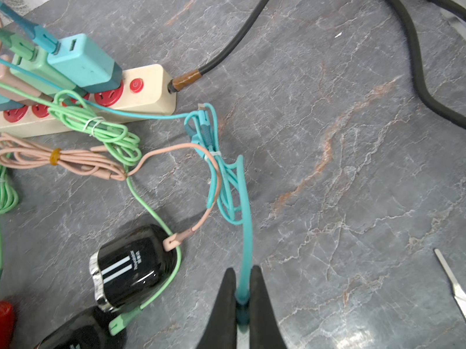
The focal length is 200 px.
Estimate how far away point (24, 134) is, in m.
0.261
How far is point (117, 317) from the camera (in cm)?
17.5
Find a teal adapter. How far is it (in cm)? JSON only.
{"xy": [7, 103], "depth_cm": 22.7}
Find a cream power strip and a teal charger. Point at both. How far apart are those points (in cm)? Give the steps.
Cream power strip: at (143, 96), depth ≈ 21.2 cm
Teal charger: at (81, 61), depth ≈ 18.0 cm
Offset across the image ≈ 4.6 cm
Depth offset = 21.2 - 18.0 = 3.2 cm
Distance = sqrt(offset across the image^2 + depth offset^2) = sqrt(4.6^2 + 3.2^2) = 5.6 cm
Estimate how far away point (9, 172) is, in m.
0.264
